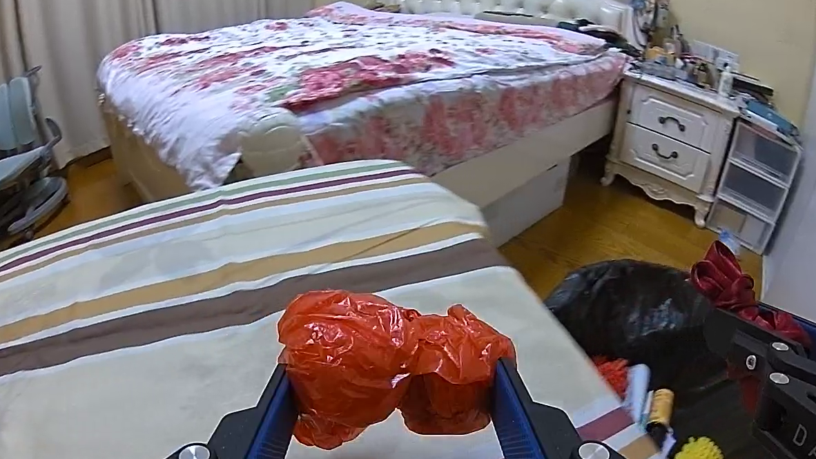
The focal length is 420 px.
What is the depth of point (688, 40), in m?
1.456
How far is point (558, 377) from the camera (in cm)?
20.0
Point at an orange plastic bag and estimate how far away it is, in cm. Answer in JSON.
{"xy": [350, 346], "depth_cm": 10.3}
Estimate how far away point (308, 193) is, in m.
0.360
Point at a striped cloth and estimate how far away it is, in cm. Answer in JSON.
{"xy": [104, 344], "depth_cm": 21.3}
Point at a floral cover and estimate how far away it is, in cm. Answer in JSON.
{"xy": [422, 91], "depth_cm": 77.2}
